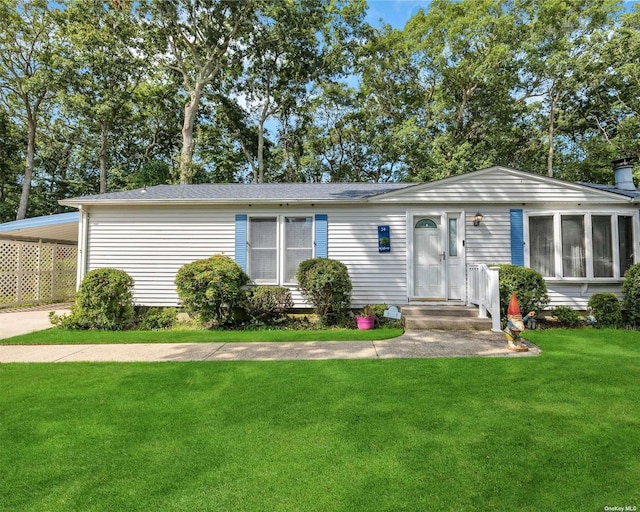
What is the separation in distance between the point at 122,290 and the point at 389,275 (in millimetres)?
5734

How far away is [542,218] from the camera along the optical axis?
305 inches

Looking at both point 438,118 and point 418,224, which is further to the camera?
point 438,118

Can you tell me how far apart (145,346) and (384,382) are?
407cm

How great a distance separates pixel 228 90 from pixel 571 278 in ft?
71.1

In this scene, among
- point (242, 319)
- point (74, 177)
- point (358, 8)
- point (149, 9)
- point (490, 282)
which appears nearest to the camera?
point (490, 282)

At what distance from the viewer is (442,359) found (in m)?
4.74

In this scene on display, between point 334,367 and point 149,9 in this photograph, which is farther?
point 149,9

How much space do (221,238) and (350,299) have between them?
3.34 metres

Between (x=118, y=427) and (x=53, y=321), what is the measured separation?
19.5ft

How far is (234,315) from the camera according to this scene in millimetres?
7629

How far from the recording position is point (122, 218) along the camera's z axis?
842 cm

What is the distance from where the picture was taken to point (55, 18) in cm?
1859

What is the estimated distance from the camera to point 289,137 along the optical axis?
79.3 ft

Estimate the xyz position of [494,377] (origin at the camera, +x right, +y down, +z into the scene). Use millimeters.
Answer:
(1991, 1386, 4004)

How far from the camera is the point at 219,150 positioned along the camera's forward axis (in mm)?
22484

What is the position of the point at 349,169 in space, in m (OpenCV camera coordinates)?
(1.91, -5.60, 22.72)

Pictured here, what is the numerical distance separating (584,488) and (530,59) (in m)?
21.4

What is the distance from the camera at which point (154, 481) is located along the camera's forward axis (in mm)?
2189

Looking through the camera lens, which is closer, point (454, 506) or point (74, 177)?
point (454, 506)

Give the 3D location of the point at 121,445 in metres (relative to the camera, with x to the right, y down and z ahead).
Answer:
(-1.48, 1.42, 2.62)

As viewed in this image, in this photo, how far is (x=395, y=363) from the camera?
4574 millimetres

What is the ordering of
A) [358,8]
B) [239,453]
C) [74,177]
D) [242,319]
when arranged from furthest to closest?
[74,177], [358,8], [242,319], [239,453]
